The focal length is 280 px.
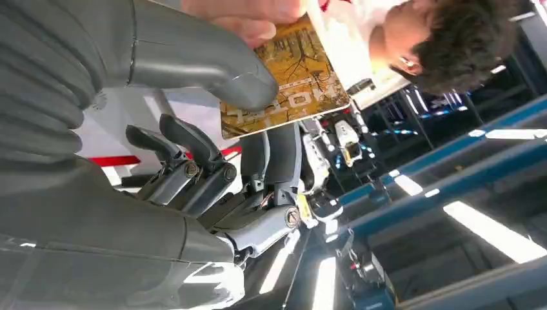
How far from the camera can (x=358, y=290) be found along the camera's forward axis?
1.974 metres

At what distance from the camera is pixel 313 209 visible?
6.781ft

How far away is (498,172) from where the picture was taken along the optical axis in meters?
3.455

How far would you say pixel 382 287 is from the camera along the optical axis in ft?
6.283

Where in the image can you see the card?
(287,81)

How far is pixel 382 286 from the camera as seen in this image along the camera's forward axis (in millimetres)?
1922
